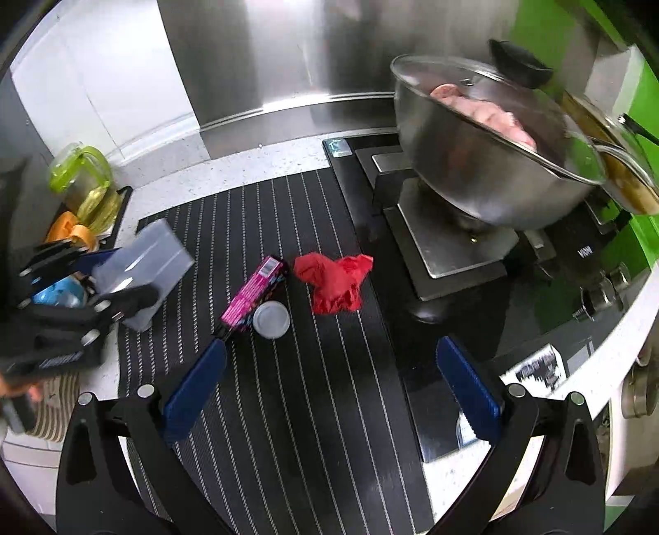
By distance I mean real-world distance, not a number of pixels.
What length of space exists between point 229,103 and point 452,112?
1.025 ft

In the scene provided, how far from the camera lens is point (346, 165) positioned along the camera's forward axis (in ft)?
1.045

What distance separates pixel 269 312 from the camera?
0.221m

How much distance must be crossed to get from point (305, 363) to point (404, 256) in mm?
139

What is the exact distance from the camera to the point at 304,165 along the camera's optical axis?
0.331 m

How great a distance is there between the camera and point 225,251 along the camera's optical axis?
0.269 m

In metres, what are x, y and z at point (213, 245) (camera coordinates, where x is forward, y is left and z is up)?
(0.273, 0.135, 0.024)

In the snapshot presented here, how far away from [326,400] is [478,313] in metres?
0.164

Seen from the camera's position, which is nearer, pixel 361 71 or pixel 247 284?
pixel 247 284

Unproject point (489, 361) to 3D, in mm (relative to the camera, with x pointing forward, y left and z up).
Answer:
(191, -151, -89)

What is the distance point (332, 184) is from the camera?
0.309 meters

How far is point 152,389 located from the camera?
0.062 meters

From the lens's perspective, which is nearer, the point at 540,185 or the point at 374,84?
the point at 540,185

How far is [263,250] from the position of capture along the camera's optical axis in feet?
0.875

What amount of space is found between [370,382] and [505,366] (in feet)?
0.439

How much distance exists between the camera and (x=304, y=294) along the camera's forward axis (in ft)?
0.786

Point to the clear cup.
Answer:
(142,263)

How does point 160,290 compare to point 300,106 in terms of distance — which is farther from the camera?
point 300,106
